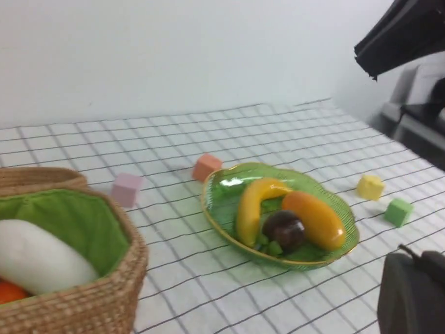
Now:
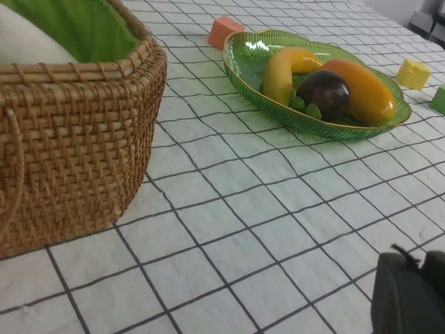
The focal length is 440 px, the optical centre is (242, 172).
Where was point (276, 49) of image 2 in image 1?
[248, 181]
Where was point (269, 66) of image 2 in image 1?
[241, 202]
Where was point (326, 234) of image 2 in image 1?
out of view
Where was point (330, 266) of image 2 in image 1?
out of view
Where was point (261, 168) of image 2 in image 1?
[229, 308]
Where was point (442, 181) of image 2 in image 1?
hidden
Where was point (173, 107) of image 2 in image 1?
[158, 253]
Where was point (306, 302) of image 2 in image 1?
out of view
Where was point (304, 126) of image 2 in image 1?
[267, 262]
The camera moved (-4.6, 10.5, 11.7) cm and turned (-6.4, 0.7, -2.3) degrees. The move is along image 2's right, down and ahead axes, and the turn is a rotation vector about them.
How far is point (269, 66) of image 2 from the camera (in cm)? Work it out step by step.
Match in image 1: (241, 202)
Lens distortion: small
With the camera's turn undone = (241, 202) rotated by (6.4, -0.7, 2.3) degrees = (235, 153)
Parallax in y = 153 - 66 = 87 px
Pixels from centre = 153 - 172 = -19 px
Depth = (focal length × move down - pixels from centre × move ahead) / parallax = (440 × 10.5 - (-19) × 11.7) / 87 = (4620 - (-222.3)) / 87 = 4842.3 / 87 = 55.7 cm
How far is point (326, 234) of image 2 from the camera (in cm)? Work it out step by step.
Match in image 1: out of view, so can't triangulate
Estimated depth ≈ 38.2 cm
